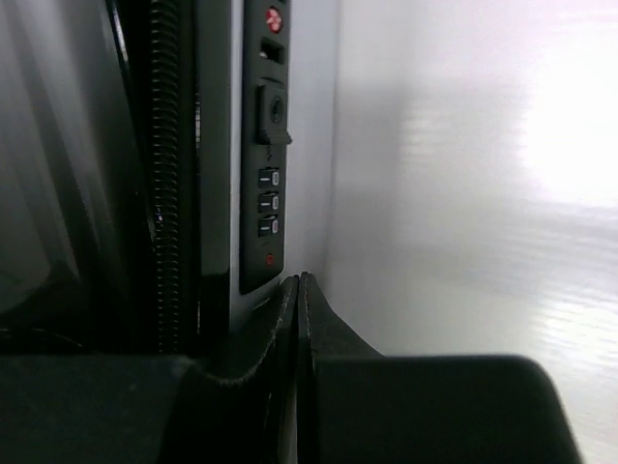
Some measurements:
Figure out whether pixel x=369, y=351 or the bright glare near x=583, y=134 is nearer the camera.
Pretty sure it's pixel x=369, y=351.

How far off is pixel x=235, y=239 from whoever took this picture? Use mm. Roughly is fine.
About 109 mm.

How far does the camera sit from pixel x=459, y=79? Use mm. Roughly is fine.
Maybe 166 mm.

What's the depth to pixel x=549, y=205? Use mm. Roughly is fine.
Pixel x=549, y=205 sits about 162 mm away.

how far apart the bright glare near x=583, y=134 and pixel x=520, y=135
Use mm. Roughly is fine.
That's roughly 22 mm.

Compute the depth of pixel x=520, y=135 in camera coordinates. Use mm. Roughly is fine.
It's roughly 161 mm from the lens.

